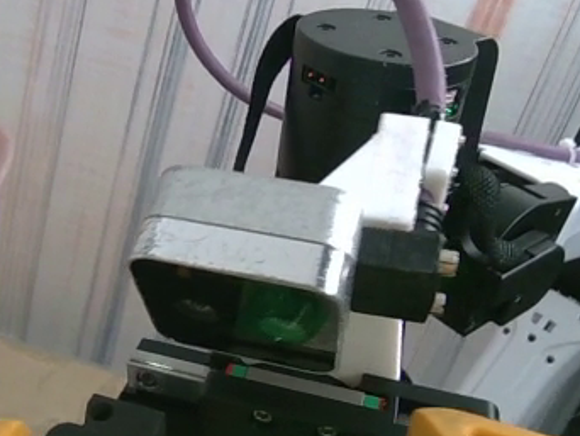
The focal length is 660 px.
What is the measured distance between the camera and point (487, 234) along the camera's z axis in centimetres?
27.1

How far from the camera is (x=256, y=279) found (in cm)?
12.0

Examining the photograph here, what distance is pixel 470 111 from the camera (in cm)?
23.7

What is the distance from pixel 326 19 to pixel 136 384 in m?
0.128

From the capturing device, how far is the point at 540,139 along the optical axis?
2.448ft

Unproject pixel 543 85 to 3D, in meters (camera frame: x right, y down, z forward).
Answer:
(0.264, -0.139, 0.725)

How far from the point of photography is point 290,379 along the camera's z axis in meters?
0.170

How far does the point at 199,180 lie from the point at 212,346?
0.145ft

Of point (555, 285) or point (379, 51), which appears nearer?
point (379, 51)

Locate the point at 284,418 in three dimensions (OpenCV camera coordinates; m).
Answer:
(-0.002, 0.048, 0.161)

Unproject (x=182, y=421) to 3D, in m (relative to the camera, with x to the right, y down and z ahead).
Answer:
(-0.029, 0.055, 0.177)

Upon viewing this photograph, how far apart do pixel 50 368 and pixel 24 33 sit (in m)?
0.376

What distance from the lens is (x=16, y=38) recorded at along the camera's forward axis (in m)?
0.684

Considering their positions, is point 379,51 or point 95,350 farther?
point 95,350

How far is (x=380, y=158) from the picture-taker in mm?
136

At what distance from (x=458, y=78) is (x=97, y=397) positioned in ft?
0.456

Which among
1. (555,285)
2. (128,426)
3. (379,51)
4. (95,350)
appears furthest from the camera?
(95,350)

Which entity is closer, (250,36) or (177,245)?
(177,245)

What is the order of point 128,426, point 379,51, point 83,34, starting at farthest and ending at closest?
point 83,34 > point 379,51 > point 128,426

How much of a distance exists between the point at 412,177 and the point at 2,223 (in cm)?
73.3

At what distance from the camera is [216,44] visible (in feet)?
2.283

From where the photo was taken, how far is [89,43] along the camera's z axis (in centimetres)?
69.0

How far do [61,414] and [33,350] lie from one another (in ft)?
0.348
